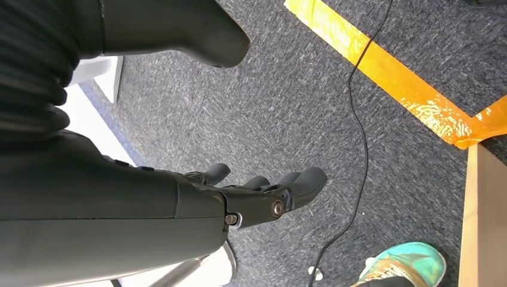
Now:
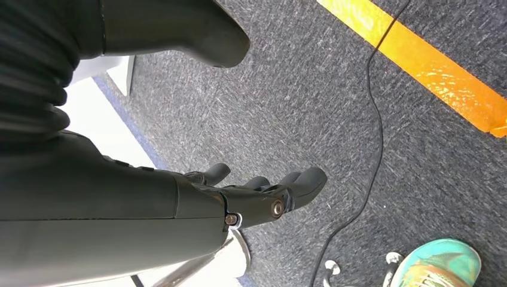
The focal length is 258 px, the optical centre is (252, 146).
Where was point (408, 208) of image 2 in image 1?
[384, 215]
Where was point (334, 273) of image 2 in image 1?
[317, 279]
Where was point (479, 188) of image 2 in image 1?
[447, 195]
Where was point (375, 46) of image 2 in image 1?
[353, 63]
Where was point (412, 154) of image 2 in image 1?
[388, 164]
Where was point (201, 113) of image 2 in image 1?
[188, 121]
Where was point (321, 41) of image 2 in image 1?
[303, 56]
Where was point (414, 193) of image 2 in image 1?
[390, 200]
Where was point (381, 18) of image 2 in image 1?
[357, 37]
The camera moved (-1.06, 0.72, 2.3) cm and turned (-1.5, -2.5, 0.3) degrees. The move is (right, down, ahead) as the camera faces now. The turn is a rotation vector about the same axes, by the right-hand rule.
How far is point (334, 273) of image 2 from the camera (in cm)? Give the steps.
In image 1: (317, 279)
Lens distortion: small
With the camera's turn undone = (317, 279) rotated by (1.5, 2.5, -0.3) degrees = (329, 272)
Disparity in x = 329 - 334 = -5 px, too small to triangulate
Depth by eye ~ 85.6 cm
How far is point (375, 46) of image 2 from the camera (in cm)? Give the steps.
In image 1: (353, 63)
Lens distortion: small
With the camera's turn undone = (353, 63) rotated by (1.5, 2.5, -0.3) degrees = (367, 53)
Disparity in x = 367 - 375 = -8 px, too small to triangulate
Depth by eye ~ 56.1 cm
